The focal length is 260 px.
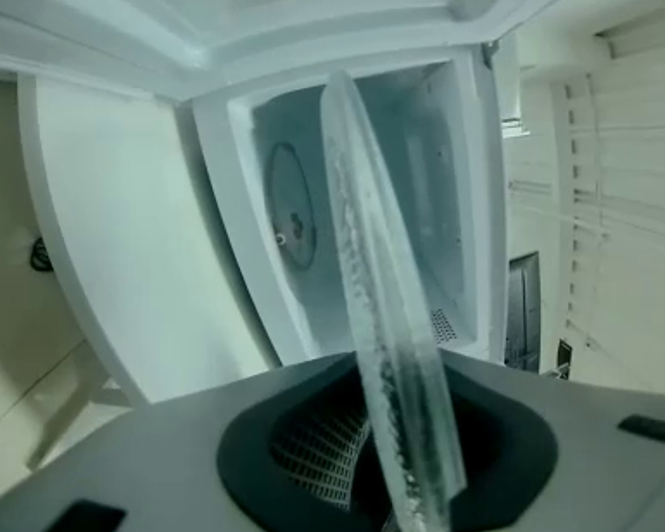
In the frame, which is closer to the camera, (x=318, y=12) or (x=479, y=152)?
(x=318, y=12)

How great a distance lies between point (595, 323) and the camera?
1.835 meters

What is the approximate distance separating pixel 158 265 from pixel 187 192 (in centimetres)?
6.8

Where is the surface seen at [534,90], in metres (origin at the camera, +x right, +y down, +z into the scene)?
(1.837, -1.605, 1.618)

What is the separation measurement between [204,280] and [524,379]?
0.226 m

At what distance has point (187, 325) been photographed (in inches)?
7.38

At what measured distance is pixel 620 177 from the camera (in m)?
1.201

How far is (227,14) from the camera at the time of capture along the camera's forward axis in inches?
3.47

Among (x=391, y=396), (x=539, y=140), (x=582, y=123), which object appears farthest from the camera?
(x=539, y=140)

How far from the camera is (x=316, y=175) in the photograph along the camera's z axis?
405mm

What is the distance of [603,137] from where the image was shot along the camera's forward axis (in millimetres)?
1236

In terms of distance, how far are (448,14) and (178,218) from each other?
22.5 centimetres

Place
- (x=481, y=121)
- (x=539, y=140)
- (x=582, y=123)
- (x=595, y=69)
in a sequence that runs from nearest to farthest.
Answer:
1. (x=481, y=121)
2. (x=595, y=69)
3. (x=582, y=123)
4. (x=539, y=140)

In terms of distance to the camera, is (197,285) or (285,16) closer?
(285,16)

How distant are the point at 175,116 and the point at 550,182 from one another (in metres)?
3.039

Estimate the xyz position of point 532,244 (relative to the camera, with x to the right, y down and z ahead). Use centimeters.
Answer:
(237.6, -19.2, 255.4)

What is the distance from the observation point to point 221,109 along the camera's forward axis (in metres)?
0.168

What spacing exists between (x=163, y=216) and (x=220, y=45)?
0.118 m

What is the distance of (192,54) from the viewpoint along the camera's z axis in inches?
4.34

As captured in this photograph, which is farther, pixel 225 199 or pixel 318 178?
pixel 318 178

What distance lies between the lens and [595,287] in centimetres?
177.2

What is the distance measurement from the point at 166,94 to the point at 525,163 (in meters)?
3.303

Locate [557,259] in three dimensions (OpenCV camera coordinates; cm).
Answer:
(239.2, 1.6, 219.5)
